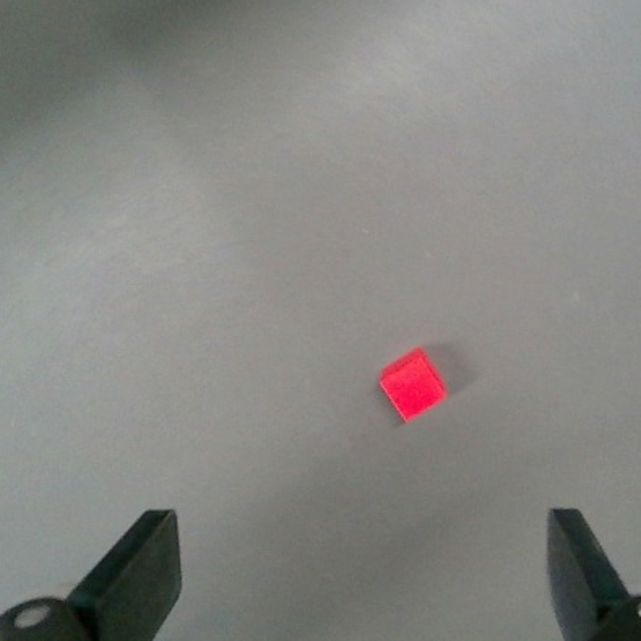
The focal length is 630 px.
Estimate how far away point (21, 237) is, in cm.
46.9
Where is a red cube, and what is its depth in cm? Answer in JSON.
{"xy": [411, 382], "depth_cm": 46.0}
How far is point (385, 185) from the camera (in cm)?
45.9
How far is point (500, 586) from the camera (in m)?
0.51
